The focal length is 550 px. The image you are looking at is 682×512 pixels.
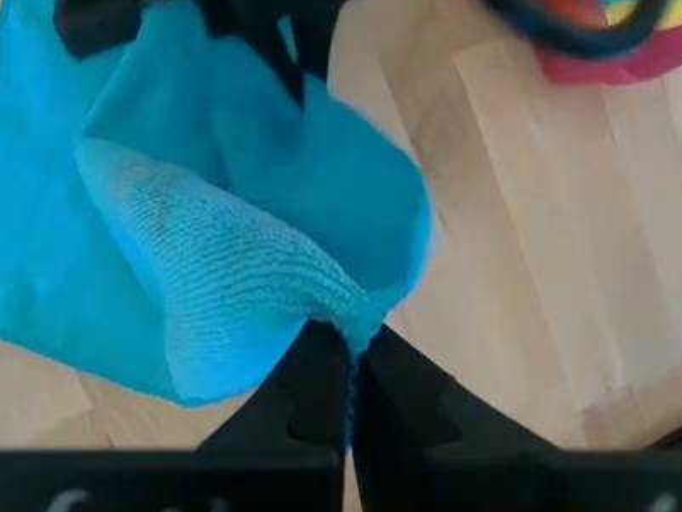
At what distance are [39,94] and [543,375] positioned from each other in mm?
362

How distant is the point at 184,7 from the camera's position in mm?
289

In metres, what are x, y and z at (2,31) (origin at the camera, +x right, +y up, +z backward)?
(-0.178, 0.118, -0.273)

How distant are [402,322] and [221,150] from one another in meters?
0.16

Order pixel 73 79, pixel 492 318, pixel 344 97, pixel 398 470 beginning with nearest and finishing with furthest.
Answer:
pixel 398 470, pixel 73 79, pixel 344 97, pixel 492 318

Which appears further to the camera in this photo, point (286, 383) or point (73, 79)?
point (73, 79)

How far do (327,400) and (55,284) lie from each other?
0.28 metres

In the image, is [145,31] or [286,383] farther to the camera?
[145,31]

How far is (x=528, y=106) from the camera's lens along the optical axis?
14.38 inches

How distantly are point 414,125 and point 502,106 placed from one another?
62mm

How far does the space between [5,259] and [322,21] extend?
0.684ft

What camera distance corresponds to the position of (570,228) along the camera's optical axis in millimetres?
385

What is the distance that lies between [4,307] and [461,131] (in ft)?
0.95

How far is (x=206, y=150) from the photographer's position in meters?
0.30

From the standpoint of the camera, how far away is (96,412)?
311mm

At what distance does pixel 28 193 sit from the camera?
0.29 meters

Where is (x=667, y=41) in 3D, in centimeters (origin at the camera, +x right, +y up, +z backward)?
(18.7, 12.3, -32.4)

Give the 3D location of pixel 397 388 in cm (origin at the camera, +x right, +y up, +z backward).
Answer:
(0.7, -1.7, -7.1)

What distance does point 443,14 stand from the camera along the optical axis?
34.1cm

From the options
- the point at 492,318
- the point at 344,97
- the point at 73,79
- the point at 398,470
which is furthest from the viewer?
the point at 492,318

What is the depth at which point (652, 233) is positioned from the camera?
1.328ft

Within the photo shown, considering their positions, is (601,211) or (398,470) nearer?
(398,470)

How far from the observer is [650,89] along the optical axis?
390 millimetres
